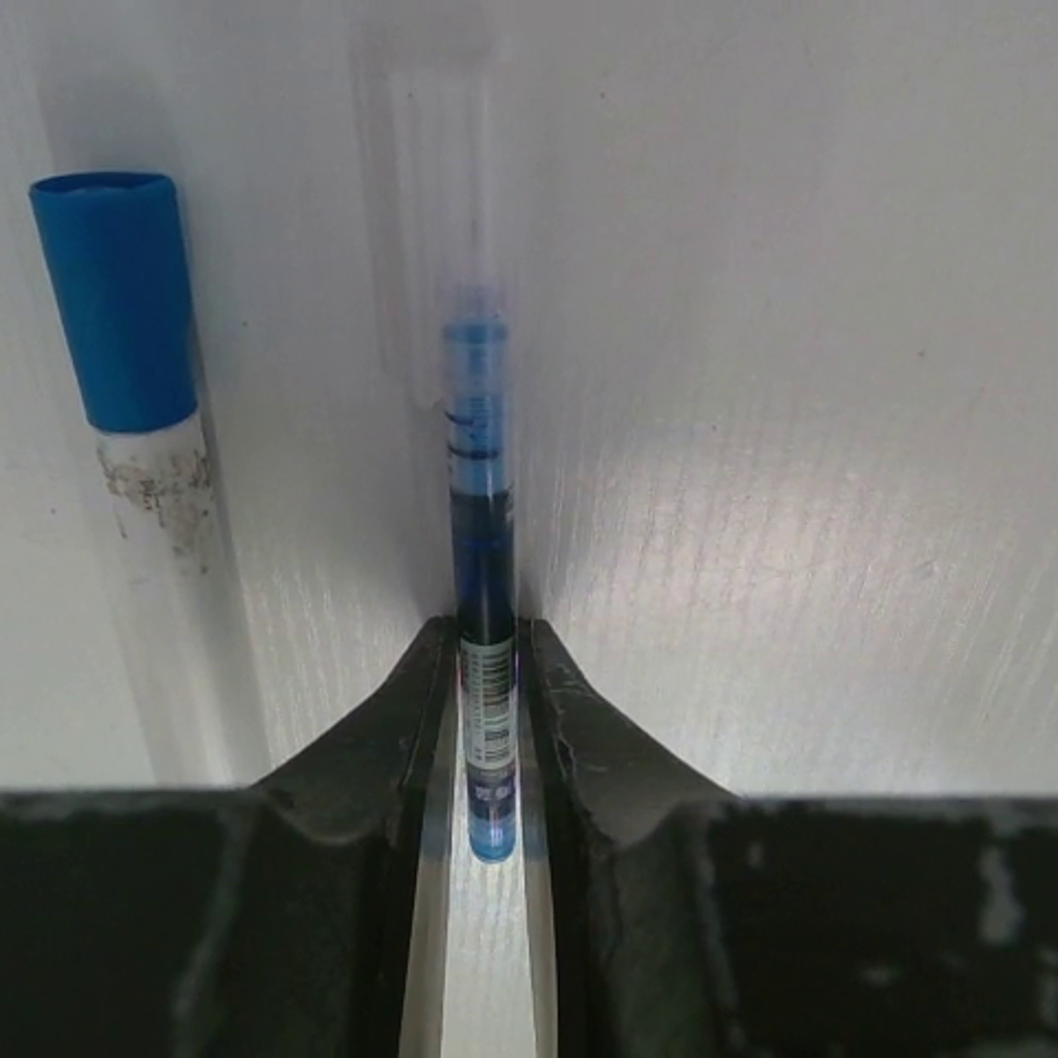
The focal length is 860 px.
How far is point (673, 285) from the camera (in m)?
0.116
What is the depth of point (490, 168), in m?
0.108
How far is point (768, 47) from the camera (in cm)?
10.1
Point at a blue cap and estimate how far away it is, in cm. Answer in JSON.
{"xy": [106, 225], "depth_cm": 10.1}
